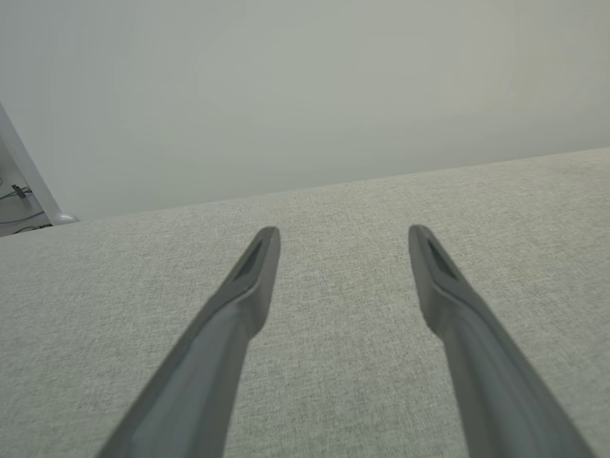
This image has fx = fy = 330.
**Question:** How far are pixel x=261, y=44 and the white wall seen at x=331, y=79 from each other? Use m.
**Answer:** 0.110 metres

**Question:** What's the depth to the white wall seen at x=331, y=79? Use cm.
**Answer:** 47.1 centimetres

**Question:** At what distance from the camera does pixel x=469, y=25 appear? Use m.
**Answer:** 0.432 metres

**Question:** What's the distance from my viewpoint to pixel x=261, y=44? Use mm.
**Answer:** 442 millimetres

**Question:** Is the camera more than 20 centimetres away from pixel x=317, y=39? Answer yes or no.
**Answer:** yes

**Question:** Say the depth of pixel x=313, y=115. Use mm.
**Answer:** 502 millimetres

